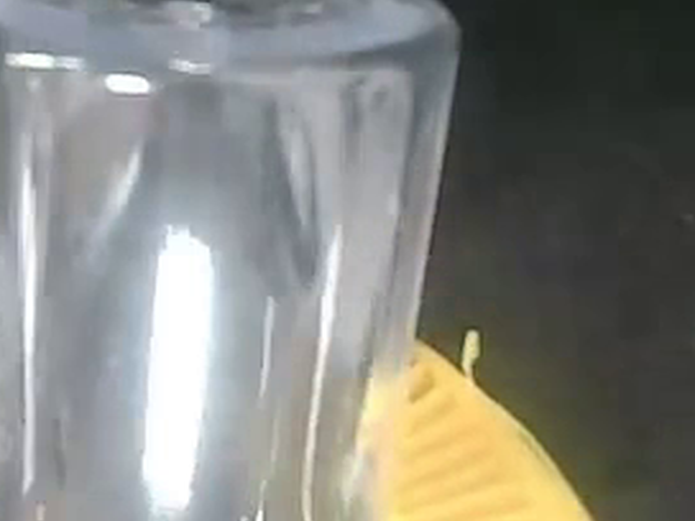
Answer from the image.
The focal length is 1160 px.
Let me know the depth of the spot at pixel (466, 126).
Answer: 5.5 inches.
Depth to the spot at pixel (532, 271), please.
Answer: 5.9 inches.
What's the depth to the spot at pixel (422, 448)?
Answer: 4.6 inches.
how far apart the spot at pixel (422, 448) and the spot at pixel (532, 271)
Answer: 1.6 inches.
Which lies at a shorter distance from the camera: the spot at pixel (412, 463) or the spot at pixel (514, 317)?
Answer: The spot at pixel (412, 463).
